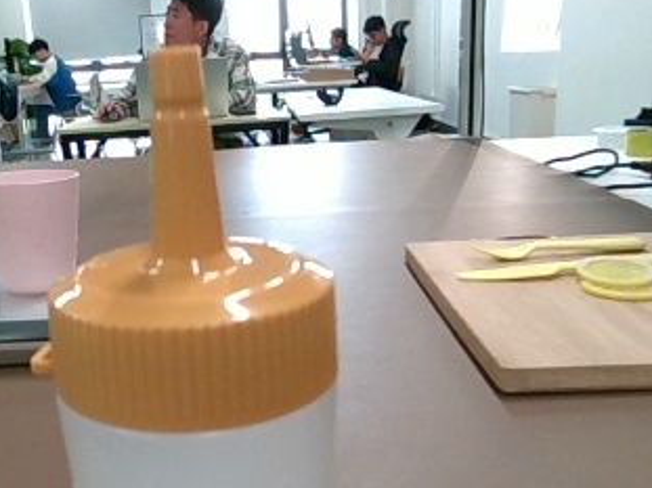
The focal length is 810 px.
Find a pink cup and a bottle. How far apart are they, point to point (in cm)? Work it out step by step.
Pink cup: pixel (32, 208), depth ≈ 56.8 cm
Bottle: pixel (189, 357), depth ≈ 12.8 cm
Gap across the image ≈ 14.9 cm
Depth gap = 56.8 − 12.8 = 44.0 cm
Distance = √(gap across the image² + depth gap²) = √(14.9² + 44.0²) = 46.5 cm
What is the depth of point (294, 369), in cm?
13.4
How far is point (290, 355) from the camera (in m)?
0.133
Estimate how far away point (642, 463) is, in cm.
38.6
